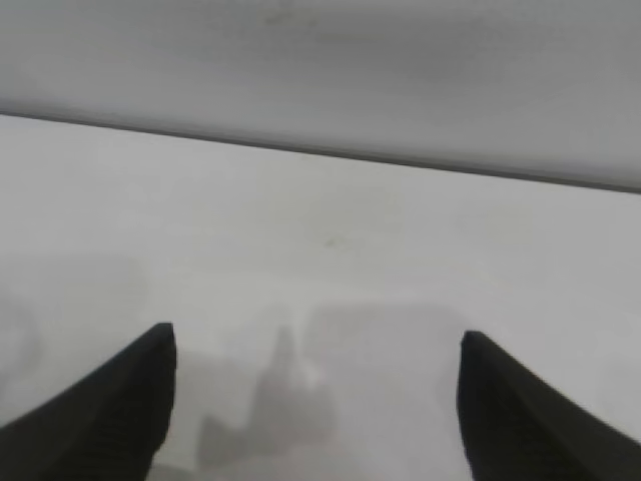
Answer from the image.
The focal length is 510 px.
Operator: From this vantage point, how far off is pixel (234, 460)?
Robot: 268mm.
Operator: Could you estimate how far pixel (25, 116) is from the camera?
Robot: 397mm.
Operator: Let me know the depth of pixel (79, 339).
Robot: 307mm.
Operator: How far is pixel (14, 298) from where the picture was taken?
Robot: 324mm.
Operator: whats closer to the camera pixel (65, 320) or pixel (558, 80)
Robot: Pixel (558, 80).
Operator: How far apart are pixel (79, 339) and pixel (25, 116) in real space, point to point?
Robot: 195mm.
